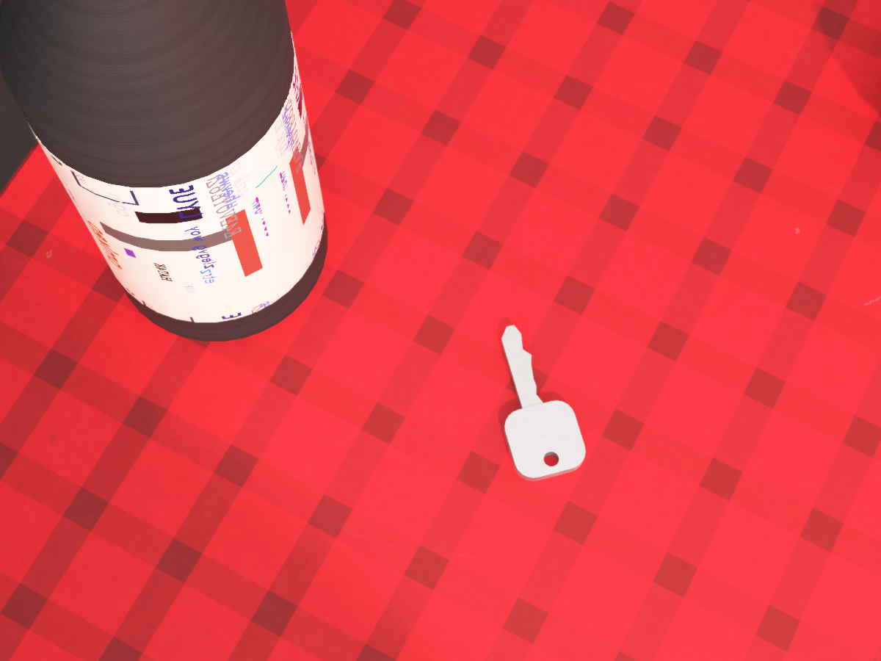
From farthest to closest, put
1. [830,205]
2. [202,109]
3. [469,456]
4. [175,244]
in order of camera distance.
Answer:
[830,205] > [469,456] > [175,244] > [202,109]

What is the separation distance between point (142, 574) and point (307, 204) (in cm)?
10.4

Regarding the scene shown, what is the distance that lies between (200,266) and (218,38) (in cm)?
7.5

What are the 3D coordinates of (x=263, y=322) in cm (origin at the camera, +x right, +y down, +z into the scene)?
(-4.8, -0.2, 37.5)

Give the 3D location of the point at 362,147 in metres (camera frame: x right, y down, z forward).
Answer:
(-0.022, -0.052, 0.399)

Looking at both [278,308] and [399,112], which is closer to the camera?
[278,308]

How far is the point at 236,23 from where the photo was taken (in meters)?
0.272

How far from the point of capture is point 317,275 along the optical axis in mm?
383

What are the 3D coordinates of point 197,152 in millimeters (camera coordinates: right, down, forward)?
(-49, -36, 282)

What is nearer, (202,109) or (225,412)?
(202,109)

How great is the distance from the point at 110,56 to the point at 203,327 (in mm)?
118

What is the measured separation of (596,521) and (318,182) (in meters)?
0.113

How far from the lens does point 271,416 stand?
37.1 cm

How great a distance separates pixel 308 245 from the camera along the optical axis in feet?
1.184

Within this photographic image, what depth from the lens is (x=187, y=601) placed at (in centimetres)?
35.4

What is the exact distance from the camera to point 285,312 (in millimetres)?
378

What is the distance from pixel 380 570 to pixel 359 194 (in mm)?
107

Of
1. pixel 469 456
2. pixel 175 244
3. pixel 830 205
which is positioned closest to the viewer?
pixel 175 244

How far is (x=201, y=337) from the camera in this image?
14.80 inches

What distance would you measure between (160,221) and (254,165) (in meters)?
0.025

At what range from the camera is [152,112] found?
0.271 metres

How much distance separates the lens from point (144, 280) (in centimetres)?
34.4
